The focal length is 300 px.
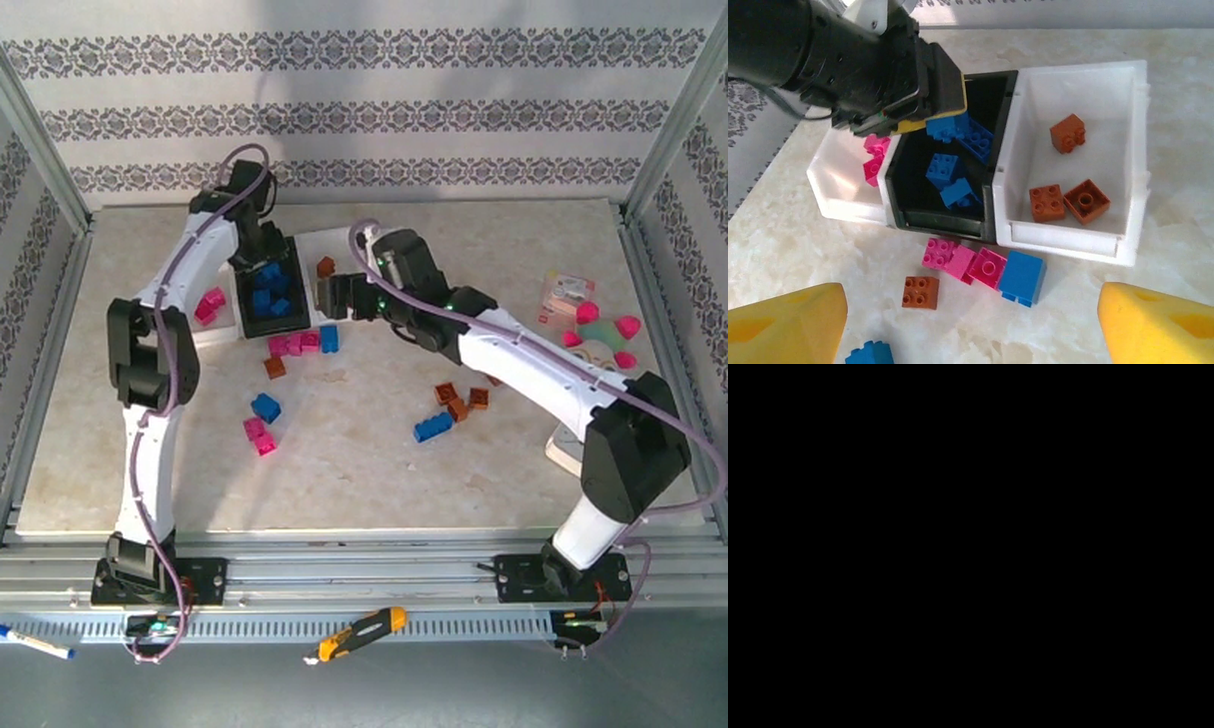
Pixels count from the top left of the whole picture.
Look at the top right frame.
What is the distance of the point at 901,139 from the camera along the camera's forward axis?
332 millimetres

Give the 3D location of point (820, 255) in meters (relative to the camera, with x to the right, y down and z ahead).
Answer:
(-0.204, 0.095, 0.402)

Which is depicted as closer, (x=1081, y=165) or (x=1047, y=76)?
(x=1047, y=76)

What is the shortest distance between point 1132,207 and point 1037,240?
0.280 feet

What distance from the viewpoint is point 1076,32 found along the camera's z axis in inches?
16.68

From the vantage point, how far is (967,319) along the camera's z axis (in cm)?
30.0

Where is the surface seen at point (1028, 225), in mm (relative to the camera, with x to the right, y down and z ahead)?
(53, 37, 273)

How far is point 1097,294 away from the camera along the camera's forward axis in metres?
0.27

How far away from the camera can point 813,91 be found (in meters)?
0.18

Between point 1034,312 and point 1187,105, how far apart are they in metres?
0.28

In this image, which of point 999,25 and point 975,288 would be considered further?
point 999,25

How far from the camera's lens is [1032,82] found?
0.32m

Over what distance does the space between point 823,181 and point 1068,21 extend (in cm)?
40.9

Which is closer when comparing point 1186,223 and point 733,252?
point 1186,223

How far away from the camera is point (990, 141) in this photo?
1.203 ft

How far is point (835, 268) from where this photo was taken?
1.256 ft

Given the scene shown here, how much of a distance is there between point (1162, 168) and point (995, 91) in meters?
0.20

